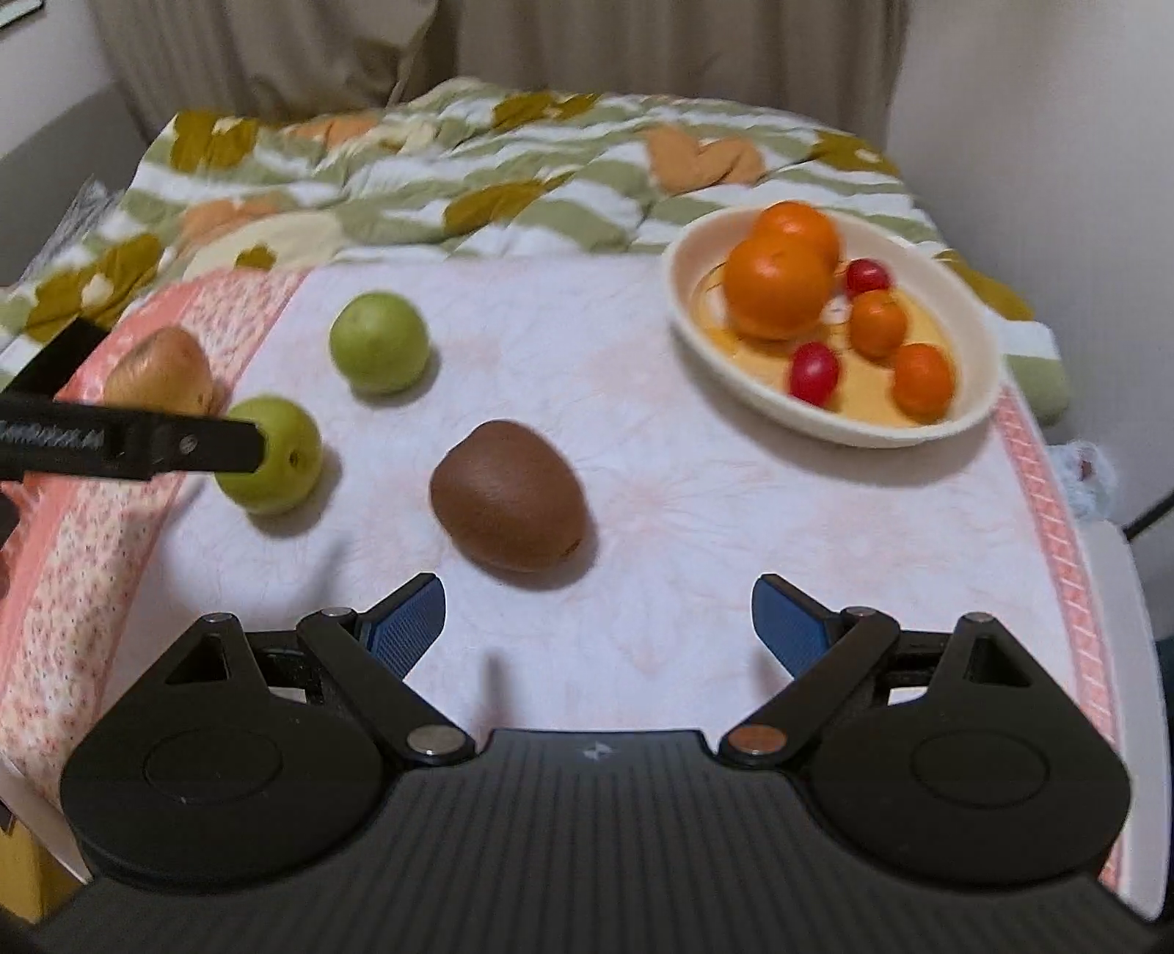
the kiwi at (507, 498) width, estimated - 2.0 inches
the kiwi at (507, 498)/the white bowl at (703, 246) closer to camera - the kiwi
